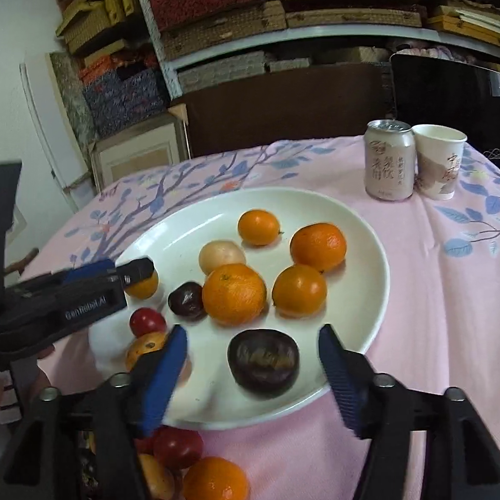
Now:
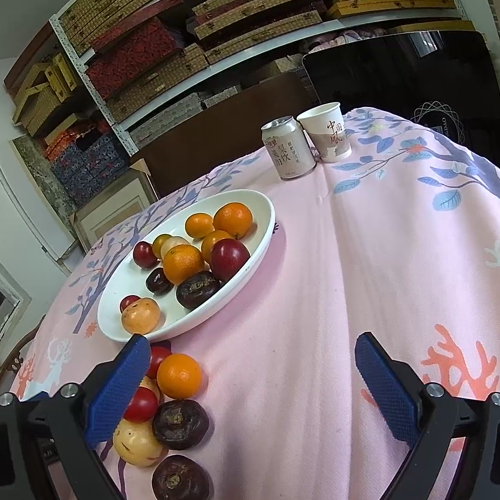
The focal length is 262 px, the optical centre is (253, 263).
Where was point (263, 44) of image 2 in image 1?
[353, 26]
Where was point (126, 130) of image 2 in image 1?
[174, 70]
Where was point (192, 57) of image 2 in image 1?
[271, 14]
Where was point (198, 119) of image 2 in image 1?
[257, 80]
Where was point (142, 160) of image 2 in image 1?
[183, 106]
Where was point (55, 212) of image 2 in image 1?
[74, 137]
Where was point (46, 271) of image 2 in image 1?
[50, 197]
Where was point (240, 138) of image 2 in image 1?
[297, 114]
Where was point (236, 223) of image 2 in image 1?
[326, 256]
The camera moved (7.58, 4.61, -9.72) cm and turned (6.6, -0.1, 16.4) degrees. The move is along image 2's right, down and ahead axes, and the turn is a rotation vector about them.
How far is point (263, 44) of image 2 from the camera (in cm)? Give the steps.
Match in image 1: (353, 26)
Lens distortion: too large to triangulate
Estimated depth ~ 81.9 cm
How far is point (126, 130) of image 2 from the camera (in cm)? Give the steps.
Match in image 1: (174, 70)
Lens distortion: too large to triangulate
Estimated depth ~ 108.9 cm
